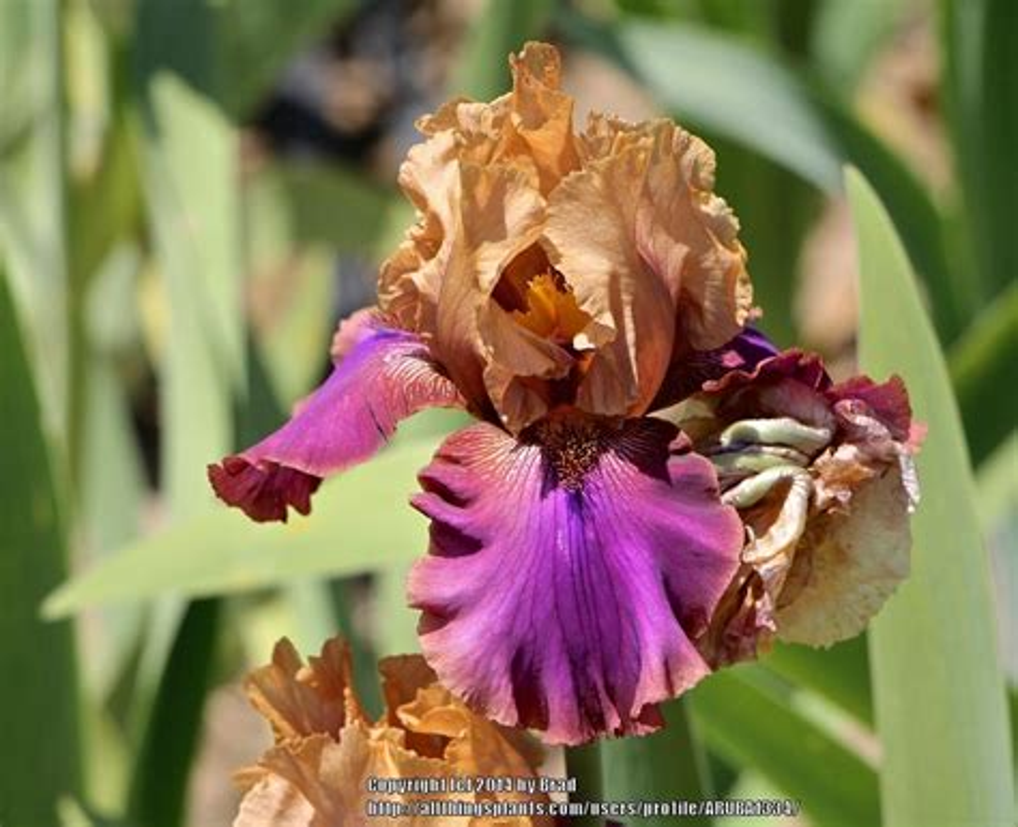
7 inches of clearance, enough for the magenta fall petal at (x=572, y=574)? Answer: yes
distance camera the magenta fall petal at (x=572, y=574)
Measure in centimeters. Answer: 63.7 centimeters
